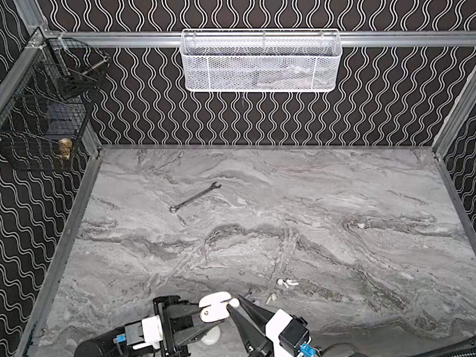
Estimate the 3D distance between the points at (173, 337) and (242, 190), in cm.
60.4
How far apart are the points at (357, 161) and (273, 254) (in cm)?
45.4
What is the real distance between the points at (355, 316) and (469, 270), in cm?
34.3
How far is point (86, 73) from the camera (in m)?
0.94
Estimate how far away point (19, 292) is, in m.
0.87
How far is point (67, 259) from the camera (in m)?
0.98
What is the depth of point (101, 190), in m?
1.13
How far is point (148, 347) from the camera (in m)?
0.53
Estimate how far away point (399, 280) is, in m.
0.93
